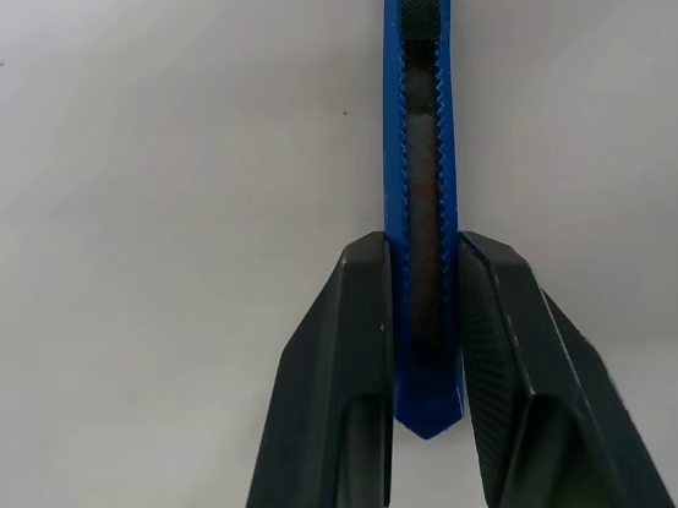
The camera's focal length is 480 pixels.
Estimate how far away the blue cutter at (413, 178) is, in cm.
9.2
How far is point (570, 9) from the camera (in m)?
0.109
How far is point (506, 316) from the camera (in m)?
0.067
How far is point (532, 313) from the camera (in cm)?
6.8
